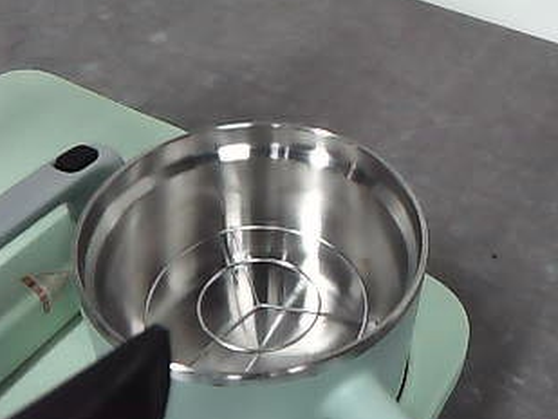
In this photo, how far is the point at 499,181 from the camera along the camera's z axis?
0.607 metres

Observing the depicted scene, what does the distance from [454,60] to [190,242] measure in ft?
1.292

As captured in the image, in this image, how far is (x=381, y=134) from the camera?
2.126 feet

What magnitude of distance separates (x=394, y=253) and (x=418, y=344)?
68 millimetres

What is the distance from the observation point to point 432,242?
560 mm

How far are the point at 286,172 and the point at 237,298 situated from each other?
0.069 metres

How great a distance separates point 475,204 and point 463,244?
0.043 meters

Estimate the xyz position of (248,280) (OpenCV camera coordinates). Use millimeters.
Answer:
(-16, 37, 430)

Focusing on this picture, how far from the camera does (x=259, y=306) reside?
0.424 m

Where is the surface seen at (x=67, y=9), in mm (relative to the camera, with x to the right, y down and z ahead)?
(-196, -188, 781)

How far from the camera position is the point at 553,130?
0.651 meters

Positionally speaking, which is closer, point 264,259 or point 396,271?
point 396,271

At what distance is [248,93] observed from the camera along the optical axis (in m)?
0.689

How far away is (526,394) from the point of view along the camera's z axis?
0.472m

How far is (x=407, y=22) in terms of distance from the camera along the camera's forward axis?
771mm
